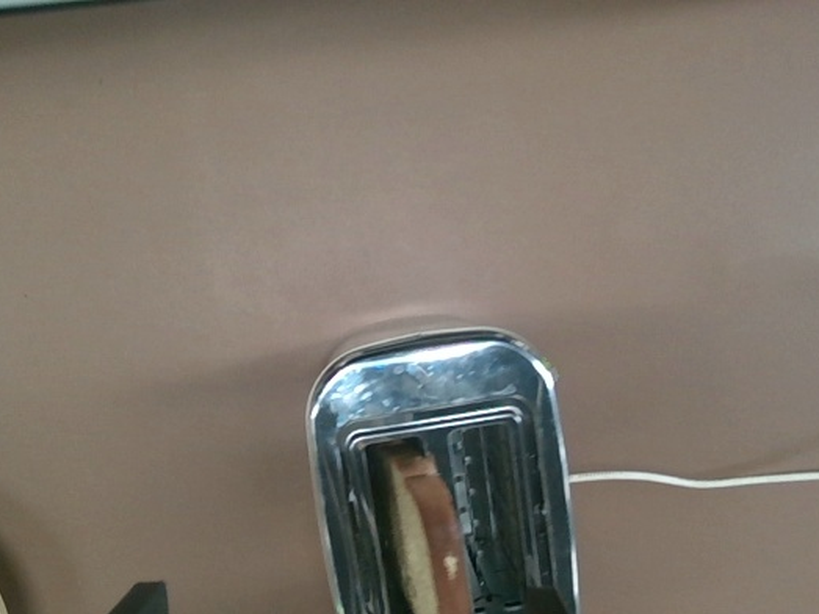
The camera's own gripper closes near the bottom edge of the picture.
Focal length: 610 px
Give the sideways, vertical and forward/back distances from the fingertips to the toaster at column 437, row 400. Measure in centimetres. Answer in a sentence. Relative to the jaws and in their own frame, the toaster at column 437, row 400 is 3.9 cm to the right, 2.4 cm up and 20.0 cm forward.
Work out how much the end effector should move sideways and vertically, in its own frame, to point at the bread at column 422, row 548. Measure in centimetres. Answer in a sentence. To line the gripper up with the bread at column 422, row 548 in its own frame, it should move 2.8 cm to the right and 5.2 cm down.
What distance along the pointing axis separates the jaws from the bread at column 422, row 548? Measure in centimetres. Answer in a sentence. The along-axis distance from the fingertips to the bread at column 422, row 548 works out to 16.0 cm.
